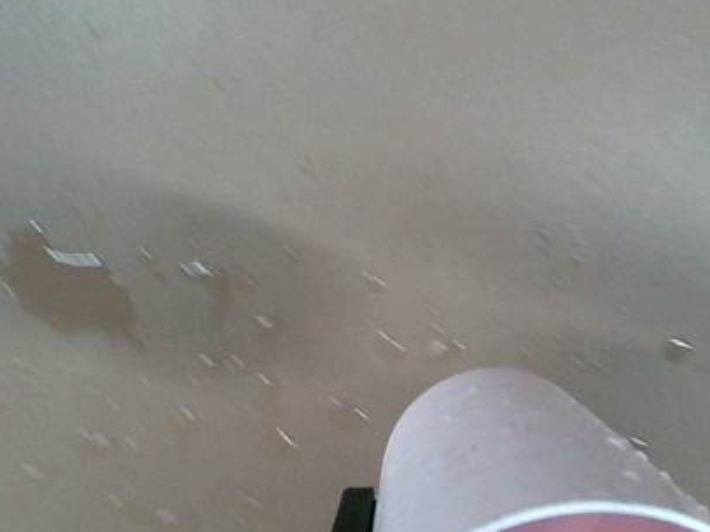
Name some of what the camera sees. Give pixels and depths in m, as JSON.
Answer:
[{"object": "cup", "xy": [502, 450], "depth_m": 0.117}]

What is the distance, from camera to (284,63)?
0.886 feet

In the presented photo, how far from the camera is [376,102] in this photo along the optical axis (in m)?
0.273

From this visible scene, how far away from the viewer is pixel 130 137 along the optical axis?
0.278m

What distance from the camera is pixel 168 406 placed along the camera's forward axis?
30.6 centimetres

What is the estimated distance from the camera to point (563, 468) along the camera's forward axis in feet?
0.348

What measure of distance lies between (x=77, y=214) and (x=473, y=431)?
21.1cm

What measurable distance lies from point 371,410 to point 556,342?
0.292 ft

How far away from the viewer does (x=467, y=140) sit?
275 millimetres

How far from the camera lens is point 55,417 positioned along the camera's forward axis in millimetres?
308

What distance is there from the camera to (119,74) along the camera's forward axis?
0.273 metres

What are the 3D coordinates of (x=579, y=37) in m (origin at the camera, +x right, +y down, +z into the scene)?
(0.089, -0.090, 0.265)

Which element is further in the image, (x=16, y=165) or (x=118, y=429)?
(x=118, y=429)

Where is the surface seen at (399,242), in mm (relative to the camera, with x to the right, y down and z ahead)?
(19, -10, 286)

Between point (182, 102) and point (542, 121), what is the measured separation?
143mm

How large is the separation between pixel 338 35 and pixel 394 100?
0.032m

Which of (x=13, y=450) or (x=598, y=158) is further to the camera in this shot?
(x=13, y=450)
